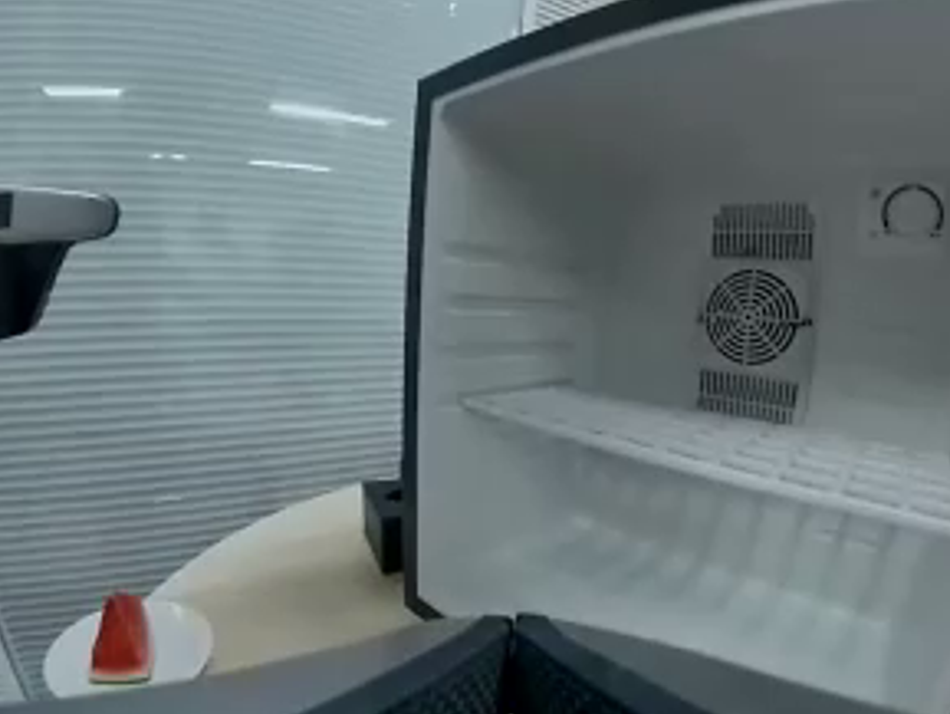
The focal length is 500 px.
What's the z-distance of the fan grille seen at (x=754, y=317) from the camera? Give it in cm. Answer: 39.5
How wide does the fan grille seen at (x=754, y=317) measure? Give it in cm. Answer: 8.1
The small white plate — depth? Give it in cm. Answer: 36.6
